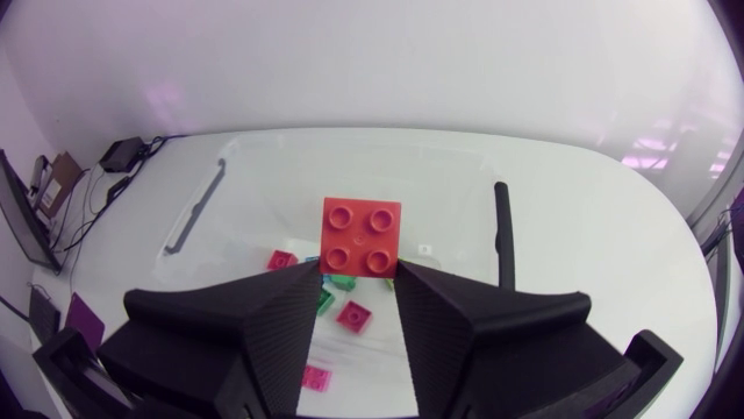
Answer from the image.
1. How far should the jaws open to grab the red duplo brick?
3.1 cm
